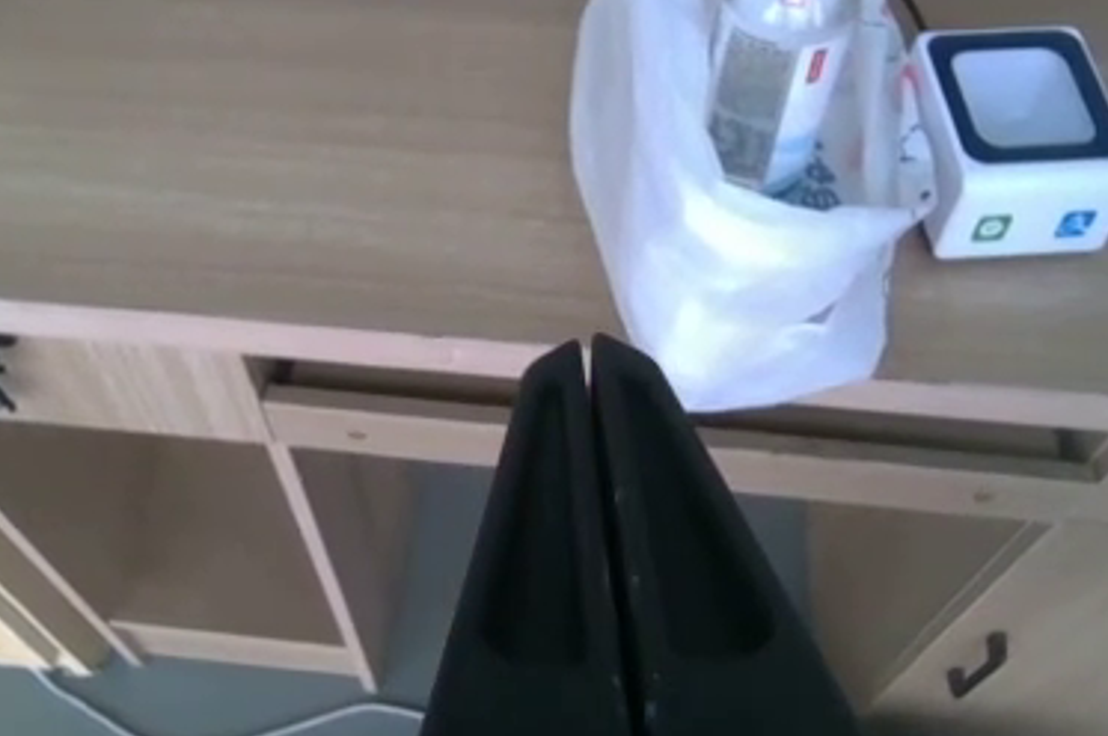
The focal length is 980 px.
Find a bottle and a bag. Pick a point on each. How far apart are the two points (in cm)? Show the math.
Bottle: at (791, 7), depth ≈ 40.5 cm
Bag: at (744, 274), depth ≈ 40.9 cm
Gap in the image plane ≈ 11.3 cm
Depth gap = 40.9 - 40.5 = 0.4 cm
Straight-line distance = √(gap in the image plane² + depth gap²) = √(11.3² + 0.4²) = 11.3 cm
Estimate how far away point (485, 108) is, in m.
0.61
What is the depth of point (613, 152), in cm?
47.8
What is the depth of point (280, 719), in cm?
115.0
